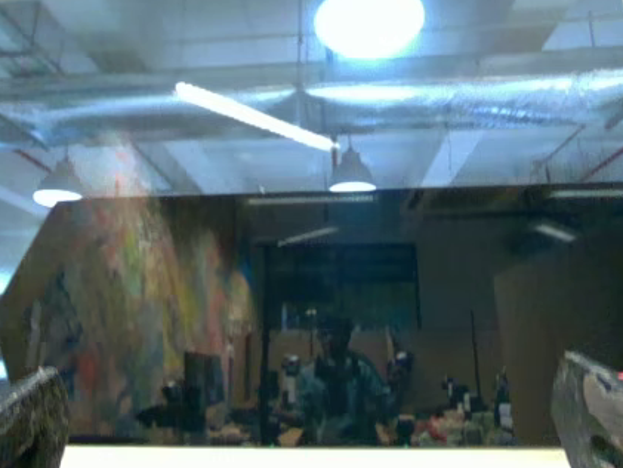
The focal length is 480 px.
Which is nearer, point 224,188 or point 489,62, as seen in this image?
point 224,188

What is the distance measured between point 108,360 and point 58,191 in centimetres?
34.4

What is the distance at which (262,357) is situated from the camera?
2.705ft

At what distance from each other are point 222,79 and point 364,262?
0.51m

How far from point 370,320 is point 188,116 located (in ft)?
1.79

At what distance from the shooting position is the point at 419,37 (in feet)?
3.59

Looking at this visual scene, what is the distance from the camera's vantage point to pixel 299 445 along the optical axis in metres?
0.79

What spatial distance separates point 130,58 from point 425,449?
0.98m

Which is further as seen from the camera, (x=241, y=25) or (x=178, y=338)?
(x=241, y=25)

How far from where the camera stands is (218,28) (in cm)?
104.9

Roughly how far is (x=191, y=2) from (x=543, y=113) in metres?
0.79

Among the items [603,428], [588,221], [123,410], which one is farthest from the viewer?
[588,221]

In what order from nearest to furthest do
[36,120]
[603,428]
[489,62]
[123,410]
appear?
[603,428] → [123,410] → [36,120] → [489,62]

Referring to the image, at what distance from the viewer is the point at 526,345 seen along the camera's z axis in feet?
2.71

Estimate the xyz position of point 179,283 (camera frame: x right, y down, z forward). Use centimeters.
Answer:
(-23.7, 8.9, 85.9)

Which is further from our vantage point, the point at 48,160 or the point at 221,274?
the point at 48,160

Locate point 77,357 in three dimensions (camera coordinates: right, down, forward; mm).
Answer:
(-406, 214, 823)

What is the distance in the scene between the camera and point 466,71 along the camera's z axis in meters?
1.04

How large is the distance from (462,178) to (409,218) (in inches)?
6.37

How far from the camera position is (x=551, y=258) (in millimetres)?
865

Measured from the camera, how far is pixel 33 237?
0.88m

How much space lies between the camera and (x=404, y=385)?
812mm

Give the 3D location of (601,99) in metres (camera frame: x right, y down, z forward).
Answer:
(0.621, -0.287, 1.032)
